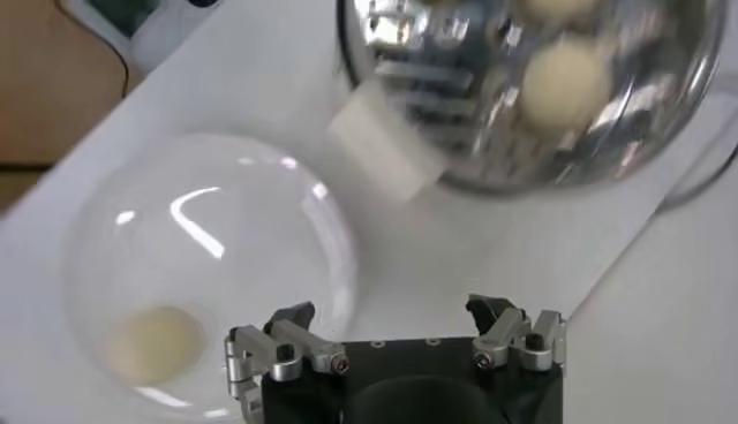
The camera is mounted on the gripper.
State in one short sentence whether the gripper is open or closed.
The gripper is open.
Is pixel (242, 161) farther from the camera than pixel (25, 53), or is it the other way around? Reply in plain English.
Pixel (25, 53) lies farther out.
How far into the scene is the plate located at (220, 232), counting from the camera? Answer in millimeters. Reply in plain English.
438 mm.
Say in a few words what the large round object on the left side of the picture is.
A clear, shallow dish or lid
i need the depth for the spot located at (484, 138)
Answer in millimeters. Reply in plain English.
Around 336 mm.
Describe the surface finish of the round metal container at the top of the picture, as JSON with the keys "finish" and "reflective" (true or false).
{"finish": "shiny", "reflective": true}
